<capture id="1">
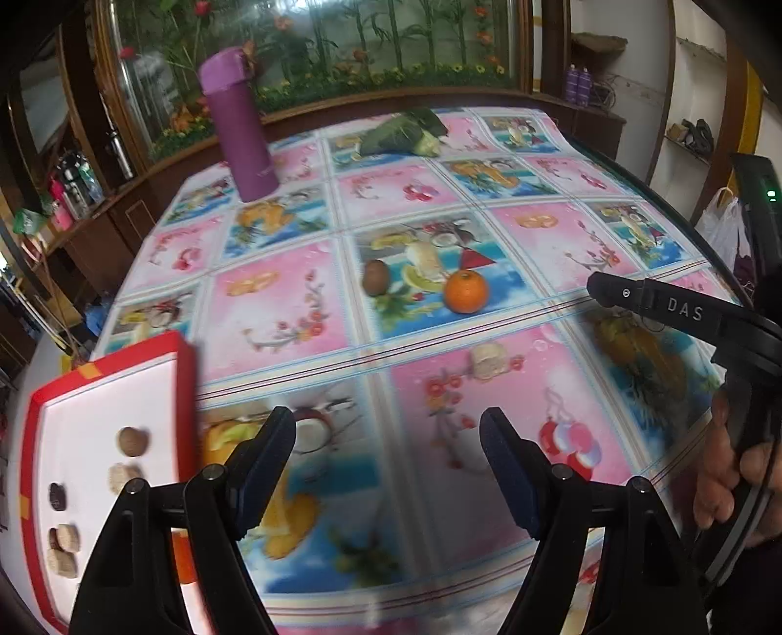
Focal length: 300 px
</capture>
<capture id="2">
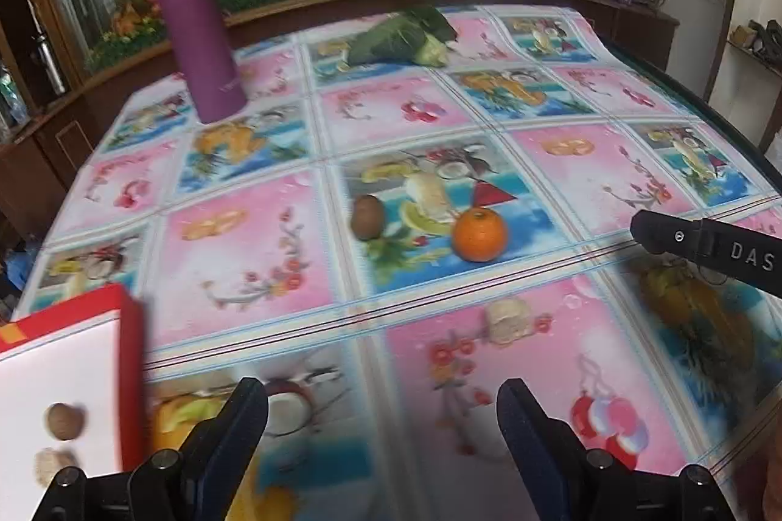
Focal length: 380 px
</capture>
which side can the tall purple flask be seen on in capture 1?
left

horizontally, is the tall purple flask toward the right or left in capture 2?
left

